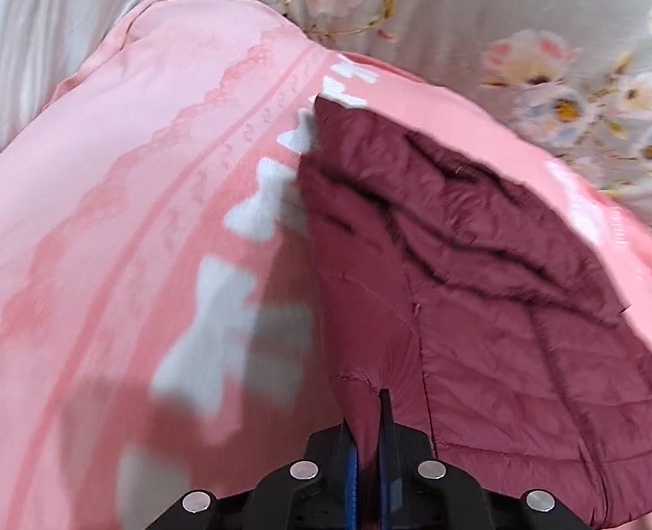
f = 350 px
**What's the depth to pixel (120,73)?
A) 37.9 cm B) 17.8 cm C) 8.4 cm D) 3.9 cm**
A

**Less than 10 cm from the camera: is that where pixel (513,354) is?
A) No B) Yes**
A

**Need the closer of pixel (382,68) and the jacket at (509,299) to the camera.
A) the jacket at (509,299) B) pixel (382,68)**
A

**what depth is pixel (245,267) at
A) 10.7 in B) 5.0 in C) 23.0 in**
A

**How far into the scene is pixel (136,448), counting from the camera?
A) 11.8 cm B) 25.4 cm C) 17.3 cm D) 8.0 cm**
C

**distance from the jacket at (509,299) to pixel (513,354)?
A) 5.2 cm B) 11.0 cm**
A

